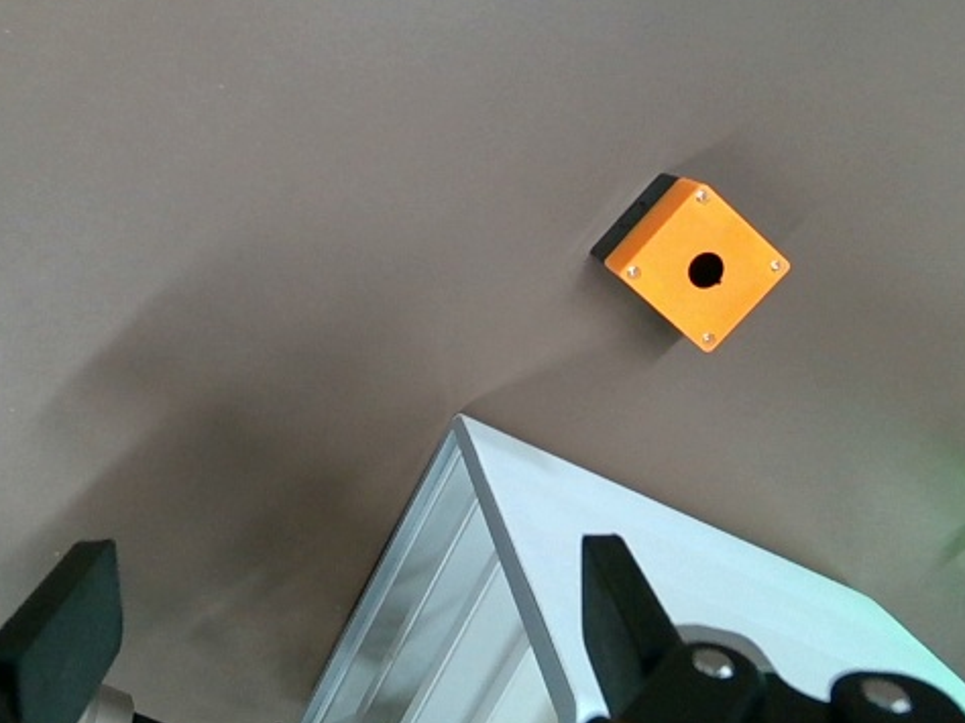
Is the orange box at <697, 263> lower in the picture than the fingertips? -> no
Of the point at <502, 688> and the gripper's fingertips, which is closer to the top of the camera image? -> the gripper's fingertips
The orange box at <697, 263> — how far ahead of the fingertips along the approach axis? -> 0.306 m
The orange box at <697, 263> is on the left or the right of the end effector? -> right
